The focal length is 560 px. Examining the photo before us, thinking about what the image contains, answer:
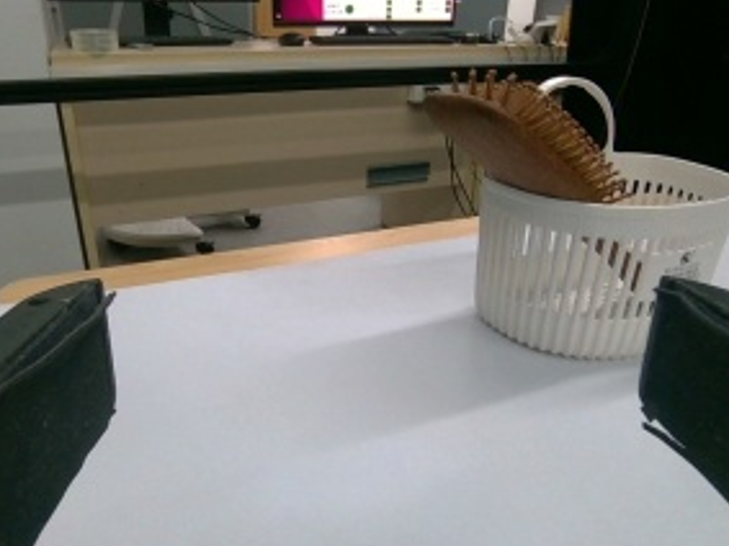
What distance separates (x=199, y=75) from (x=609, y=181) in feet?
2.983

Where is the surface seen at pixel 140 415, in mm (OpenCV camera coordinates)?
(-117, 75, 284)

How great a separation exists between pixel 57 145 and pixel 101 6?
2.948 ft

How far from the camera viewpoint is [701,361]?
0.085 meters

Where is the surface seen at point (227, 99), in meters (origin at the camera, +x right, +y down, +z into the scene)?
(-0.344, -0.437, 1.372)

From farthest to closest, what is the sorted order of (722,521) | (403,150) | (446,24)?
1. (446,24)
2. (403,150)
3. (722,521)

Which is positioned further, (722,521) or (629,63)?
(629,63)

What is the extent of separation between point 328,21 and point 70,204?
0.971 metres

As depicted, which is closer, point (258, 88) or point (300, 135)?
point (258, 88)

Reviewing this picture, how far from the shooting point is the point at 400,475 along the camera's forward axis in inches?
10.19

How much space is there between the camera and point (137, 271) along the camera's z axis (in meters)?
0.490

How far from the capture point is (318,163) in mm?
1566

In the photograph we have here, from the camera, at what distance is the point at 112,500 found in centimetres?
23.4

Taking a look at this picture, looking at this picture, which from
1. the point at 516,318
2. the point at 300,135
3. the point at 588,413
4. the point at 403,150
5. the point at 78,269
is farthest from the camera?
the point at 403,150

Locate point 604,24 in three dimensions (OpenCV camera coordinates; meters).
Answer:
(0.592, -0.619, 1.430)

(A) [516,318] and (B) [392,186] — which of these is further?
(B) [392,186]

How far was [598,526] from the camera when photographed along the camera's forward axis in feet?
0.786

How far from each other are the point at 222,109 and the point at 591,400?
1.259 meters

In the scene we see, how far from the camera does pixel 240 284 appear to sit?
0.432 metres

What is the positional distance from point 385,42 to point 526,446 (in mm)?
1603

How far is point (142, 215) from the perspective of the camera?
4.642 ft

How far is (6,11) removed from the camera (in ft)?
3.576

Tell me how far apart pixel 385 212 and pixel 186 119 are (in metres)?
1.099
